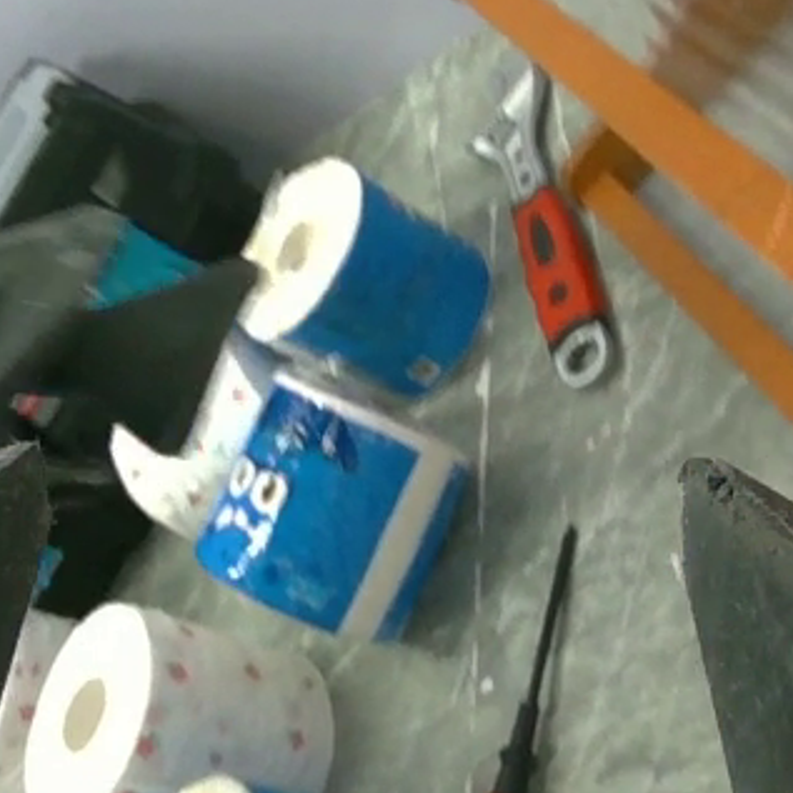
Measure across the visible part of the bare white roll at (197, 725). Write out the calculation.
True size ≈ 15.1 cm
Edges: (39, 716), (334, 734)
Size in pixels = √((334 - 39)² + (734 - 716)²) = 296 px
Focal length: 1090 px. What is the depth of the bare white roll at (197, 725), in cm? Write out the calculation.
Depth = focal length · true size / size in pixels = 1090 · 15.1 / 296 = 55.6 cm
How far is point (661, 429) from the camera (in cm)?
48.8
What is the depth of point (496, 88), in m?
0.681
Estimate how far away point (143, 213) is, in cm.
69.1
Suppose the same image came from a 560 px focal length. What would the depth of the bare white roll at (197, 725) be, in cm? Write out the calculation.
Depth = focal length · true size / size in pixels = 560 · 15.1 / 296 = 28.6 cm
